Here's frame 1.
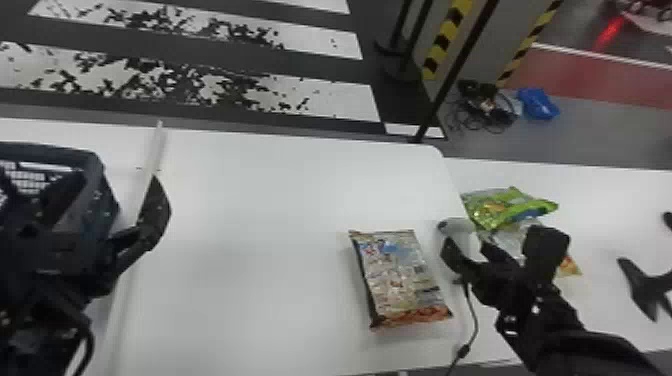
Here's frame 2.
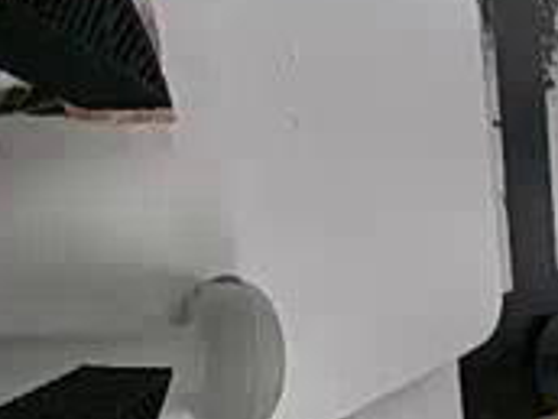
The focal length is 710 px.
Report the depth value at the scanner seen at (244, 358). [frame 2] Approx. 283 mm.
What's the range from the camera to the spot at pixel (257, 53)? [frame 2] Approx. 391 mm.
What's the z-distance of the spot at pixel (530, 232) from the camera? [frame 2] Approx. 2167 mm.
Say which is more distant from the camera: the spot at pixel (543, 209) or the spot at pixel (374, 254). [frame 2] The spot at pixel (543, 209).
